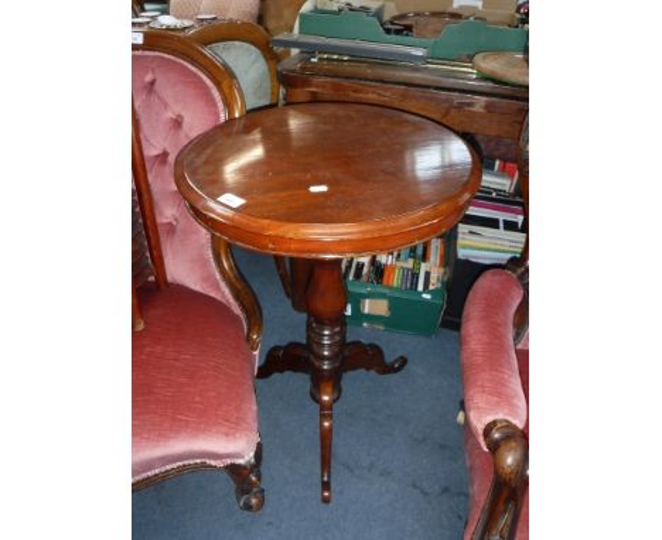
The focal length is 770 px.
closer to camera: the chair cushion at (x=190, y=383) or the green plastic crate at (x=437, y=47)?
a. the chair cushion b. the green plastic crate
a
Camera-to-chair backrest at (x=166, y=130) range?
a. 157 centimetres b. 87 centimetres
a
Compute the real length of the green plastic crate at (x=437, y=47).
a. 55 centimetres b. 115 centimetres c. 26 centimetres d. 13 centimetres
a
